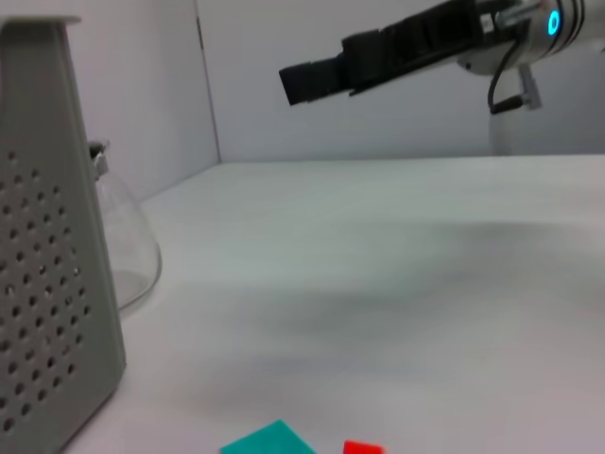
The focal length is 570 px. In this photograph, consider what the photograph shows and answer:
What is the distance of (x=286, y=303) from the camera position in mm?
401

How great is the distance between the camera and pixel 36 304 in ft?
0.82

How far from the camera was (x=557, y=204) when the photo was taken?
20.80 inches

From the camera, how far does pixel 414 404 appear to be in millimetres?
282

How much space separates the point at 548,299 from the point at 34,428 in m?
0.30

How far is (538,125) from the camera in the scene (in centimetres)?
72.7

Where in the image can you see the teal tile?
[269,441]

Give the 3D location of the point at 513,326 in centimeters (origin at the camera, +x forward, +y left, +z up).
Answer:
(33.9, -12.7, -5.6)

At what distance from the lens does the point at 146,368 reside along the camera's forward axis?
13.42 inches

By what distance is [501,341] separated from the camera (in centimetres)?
32.5

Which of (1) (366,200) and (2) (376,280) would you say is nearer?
(2) (376,280)

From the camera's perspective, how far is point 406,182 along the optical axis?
0.66 meters

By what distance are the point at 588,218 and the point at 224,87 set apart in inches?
21.09

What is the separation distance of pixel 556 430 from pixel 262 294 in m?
0.22

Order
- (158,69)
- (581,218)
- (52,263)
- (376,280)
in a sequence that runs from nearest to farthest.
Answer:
(52,263) < (376,280) < (581,218) < (158,69)

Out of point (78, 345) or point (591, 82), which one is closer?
point (78, 345)

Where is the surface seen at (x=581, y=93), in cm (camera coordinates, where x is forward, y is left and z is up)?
(69.8, -34.3, 16.6)

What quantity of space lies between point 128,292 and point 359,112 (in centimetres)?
46.2
